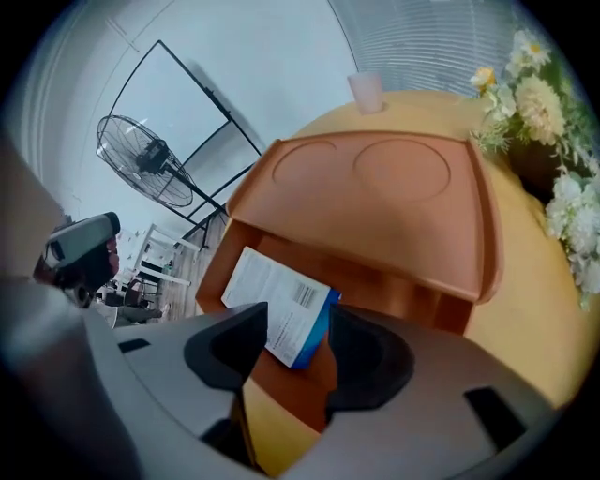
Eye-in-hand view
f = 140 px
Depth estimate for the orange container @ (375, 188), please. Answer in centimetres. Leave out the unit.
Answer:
9.8
